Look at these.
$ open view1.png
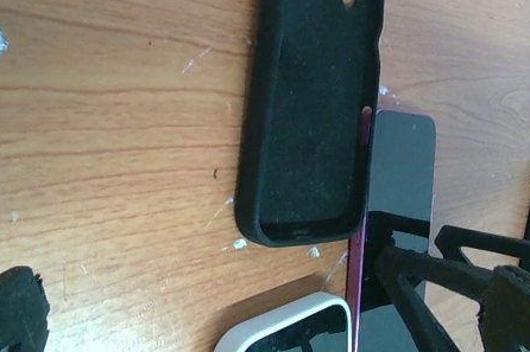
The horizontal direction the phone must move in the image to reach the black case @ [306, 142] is left.
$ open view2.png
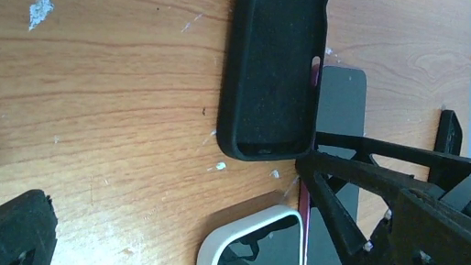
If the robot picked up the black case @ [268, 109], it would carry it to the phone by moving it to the right in the frame.
